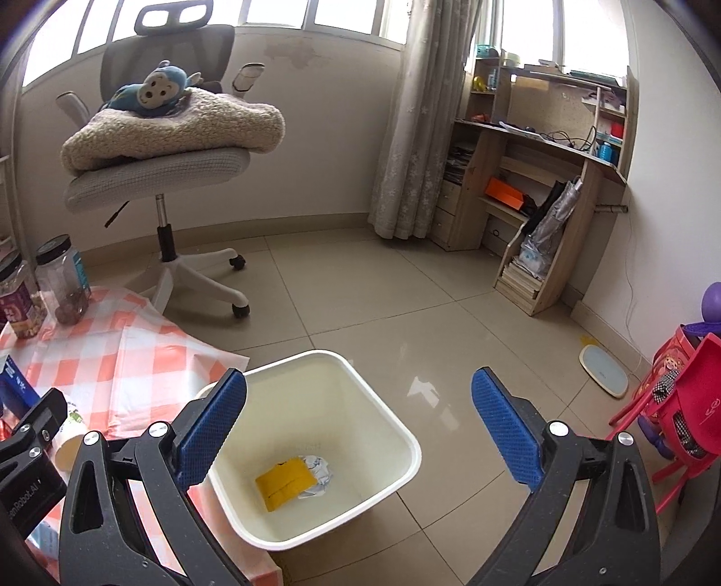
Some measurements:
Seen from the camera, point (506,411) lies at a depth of 7.7cm.
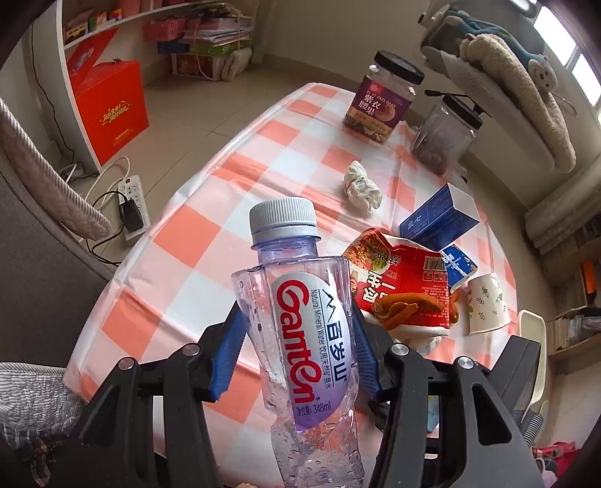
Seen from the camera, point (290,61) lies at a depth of 98.4cm.
